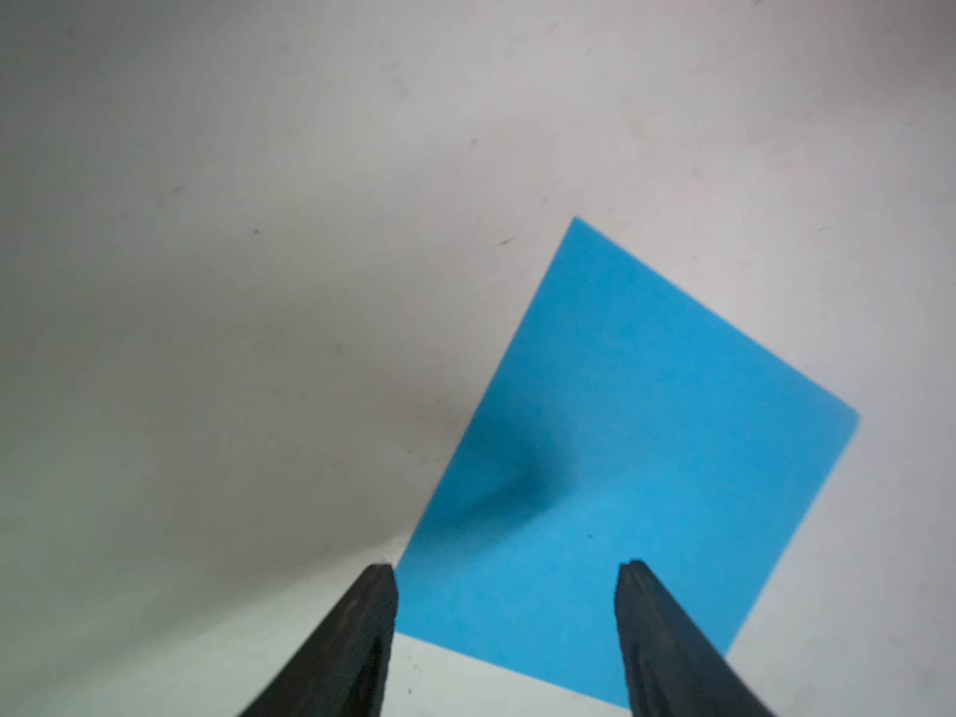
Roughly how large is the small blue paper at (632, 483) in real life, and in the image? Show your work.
True size ~ 11.5 cm
Opposite edges: (533, 677), (718, 316)
Size in the image = sqrt((718 - 533)**2 + (677 - 316)**2) = 406 px
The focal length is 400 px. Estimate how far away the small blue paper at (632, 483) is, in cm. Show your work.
Depth = focal length * true size / size in the image = 400 * 11.5 / 406 = 11.3 cm
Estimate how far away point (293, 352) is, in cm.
9.3
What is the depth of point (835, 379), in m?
0.13
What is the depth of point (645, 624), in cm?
8.3
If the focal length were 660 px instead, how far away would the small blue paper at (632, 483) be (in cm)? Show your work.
Depth = focal length * true size / size in the image = 660 * 11.5 / 406 = 18.7 cm
